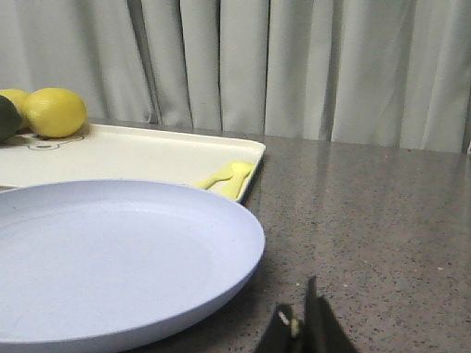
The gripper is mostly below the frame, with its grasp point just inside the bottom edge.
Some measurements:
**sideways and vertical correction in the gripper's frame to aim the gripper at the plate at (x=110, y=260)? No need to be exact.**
5 in left / 3 in down.

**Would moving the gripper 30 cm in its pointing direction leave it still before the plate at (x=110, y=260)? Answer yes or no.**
No.

